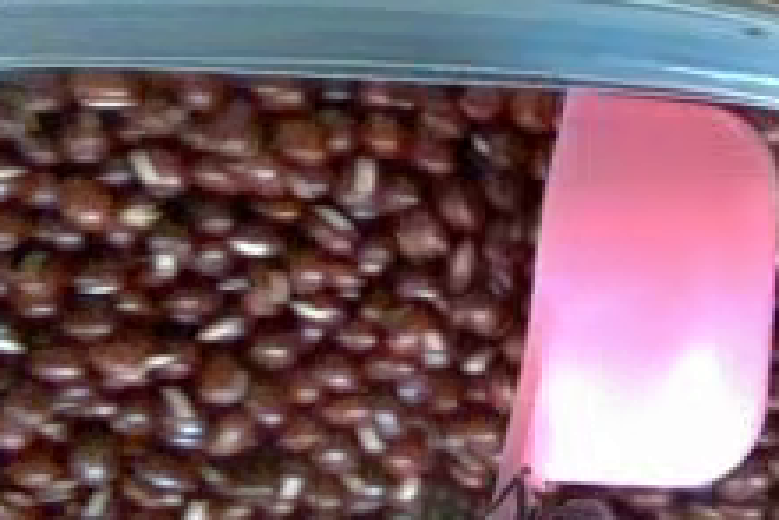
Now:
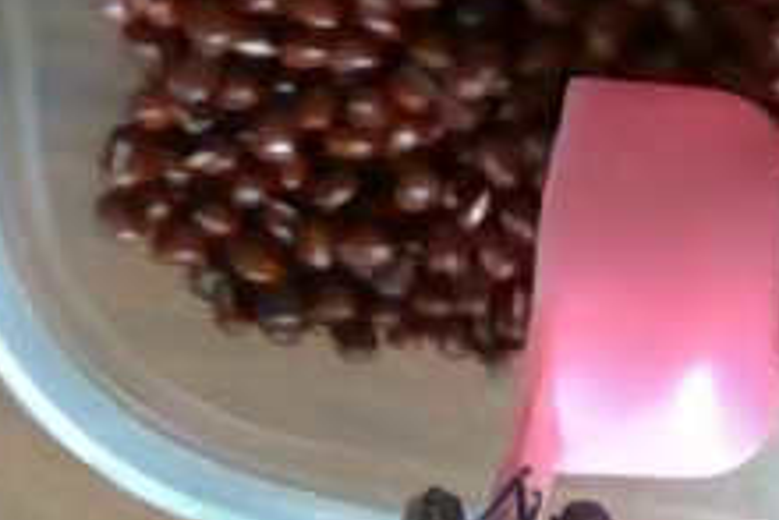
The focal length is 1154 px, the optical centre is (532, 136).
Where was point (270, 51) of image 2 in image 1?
[28, 445]
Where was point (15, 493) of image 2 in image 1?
out of view
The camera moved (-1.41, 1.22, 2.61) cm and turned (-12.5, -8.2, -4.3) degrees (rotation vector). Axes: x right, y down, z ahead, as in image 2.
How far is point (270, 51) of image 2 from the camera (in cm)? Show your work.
Same point in image 1: (28, 445)
Lens distortion: small
Corrected for the turn = (28, 445) rotated by (12.5, 8.2, 4.3) degrees = (215, 148)
Disparity in y = 148 - 51 = 97 px
Pixels from centre = 148 - 136 = 12 px
Depth = (focal length * move down - pixels from centre * move ahead) / disparity = (1154 * 1.22 - 12 * 2.61) / 97 = (1407.88 - 31.32) / 97 = 1376.56 / 97 = 14.2 cm
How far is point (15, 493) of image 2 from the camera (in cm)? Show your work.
Same point in image 1: out of view, so can't triangulate
Depth: about 24.5 cm
